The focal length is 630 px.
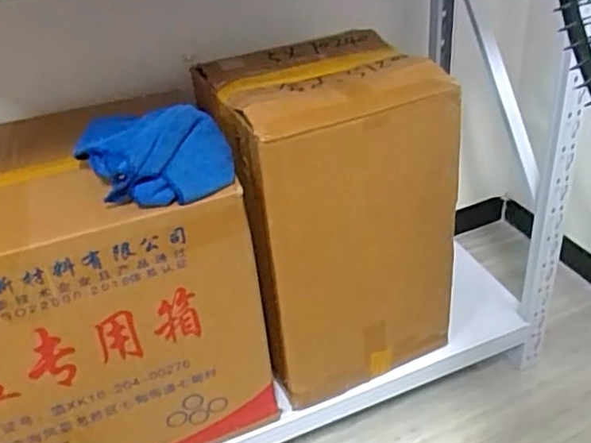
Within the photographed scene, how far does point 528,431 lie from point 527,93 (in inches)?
26.89

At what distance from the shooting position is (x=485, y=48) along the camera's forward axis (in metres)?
1.261

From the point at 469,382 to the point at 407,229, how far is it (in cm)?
47.4

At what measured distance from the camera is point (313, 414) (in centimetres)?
107.2

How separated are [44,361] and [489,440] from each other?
2.571 ft

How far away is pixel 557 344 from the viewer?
1.324m

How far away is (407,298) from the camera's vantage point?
1.000 meters

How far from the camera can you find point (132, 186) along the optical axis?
2.526ft

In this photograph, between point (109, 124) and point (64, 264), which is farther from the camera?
point (109, 124)

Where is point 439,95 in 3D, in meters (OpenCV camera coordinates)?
(0.199, -0.173, 0.841)

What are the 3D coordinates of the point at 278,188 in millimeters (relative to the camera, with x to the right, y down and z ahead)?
(-21, -44, 828)

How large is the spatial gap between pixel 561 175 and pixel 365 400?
1.668 ft

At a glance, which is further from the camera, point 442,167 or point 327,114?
point 442,167

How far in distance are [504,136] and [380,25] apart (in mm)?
633

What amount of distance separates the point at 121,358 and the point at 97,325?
68mm

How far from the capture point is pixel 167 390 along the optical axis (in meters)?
0.917

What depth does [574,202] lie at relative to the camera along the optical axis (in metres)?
1.366

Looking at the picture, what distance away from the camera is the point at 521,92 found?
1.296 metres

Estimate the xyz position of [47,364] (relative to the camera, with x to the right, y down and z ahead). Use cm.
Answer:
(-31.4, 18.0, 82.6)

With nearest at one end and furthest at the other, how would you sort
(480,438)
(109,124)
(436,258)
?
(109,124) < (436,258) < (480,438)

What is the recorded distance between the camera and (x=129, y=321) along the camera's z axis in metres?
0.838

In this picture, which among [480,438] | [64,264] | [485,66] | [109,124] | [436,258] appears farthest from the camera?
[485,66]

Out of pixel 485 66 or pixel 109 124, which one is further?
pixel 485 66
